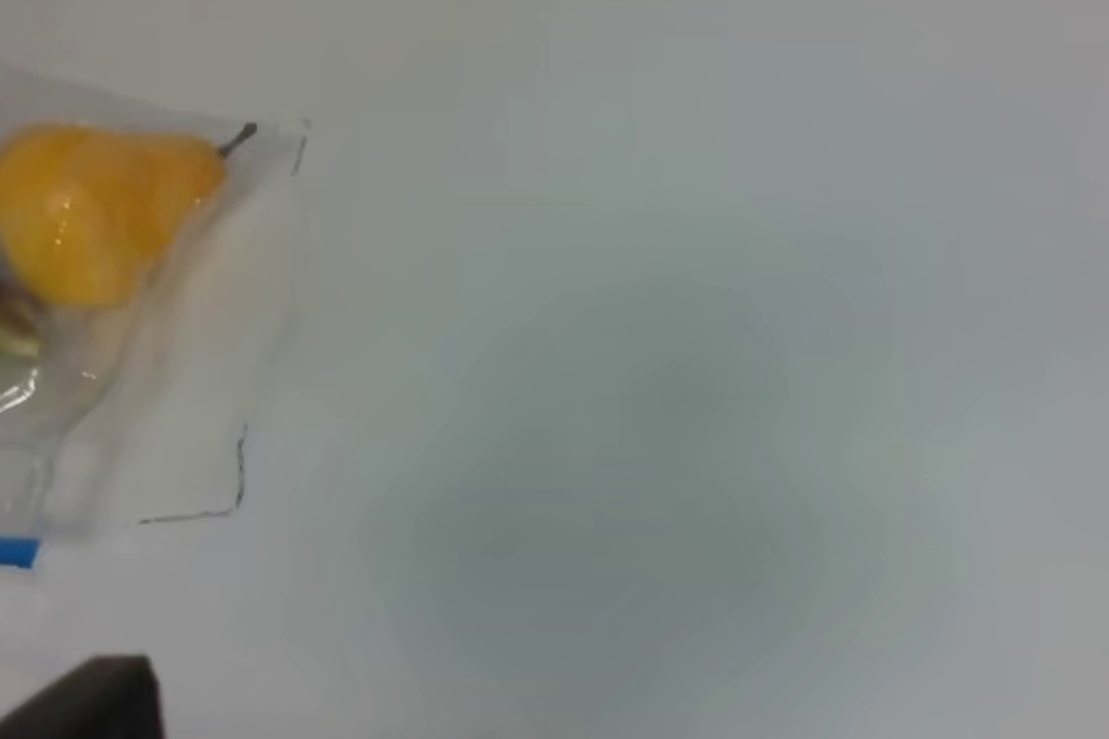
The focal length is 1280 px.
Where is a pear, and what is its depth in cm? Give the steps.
Position in the image: (89, 213)
Opposite edges: (94, 308), (109, 132)
Size in the image = √((109 − 94)² + (308 − 132)²) = 177 px
Actual size ≈ 7.2 cm
Distance from the camera = focal length × actual size / size in the image = 1280 × 7.2 / 177 = 52.1 cm
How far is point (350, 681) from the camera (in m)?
0.416
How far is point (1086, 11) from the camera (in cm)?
64.0
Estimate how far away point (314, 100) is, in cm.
61.1
